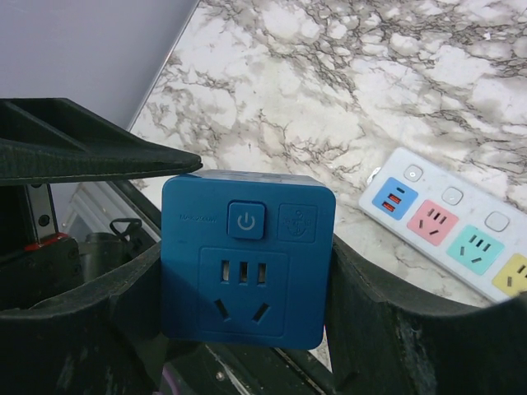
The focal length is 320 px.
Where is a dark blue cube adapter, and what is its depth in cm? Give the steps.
Position in the image: (248, 236)
Opposite edges: (161, 251), (329, 264)
Size in pixels = √((329 − 161)² + (264 − 251)²) = 169 px
True size ≈ 5.7 cm
Depth = focal length × true size ÷ size in pixels = 320 × 5.7 ÷ 169 = 10.8 cm
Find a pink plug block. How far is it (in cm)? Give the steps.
Position in the image: (432, 222)
Opposite edges: (422, 237), (442, 207)
Size in pixels = √((442 − 422)² + (237 − 207)²) = 36 px
True size ≈ 3.4 cm
Depth = focal length × true size ÷ size in pixels = 320 × 3.4 ÷ 36 = 30.2 cm
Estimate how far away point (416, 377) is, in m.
0.060
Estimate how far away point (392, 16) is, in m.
0.396
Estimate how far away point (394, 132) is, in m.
0.370
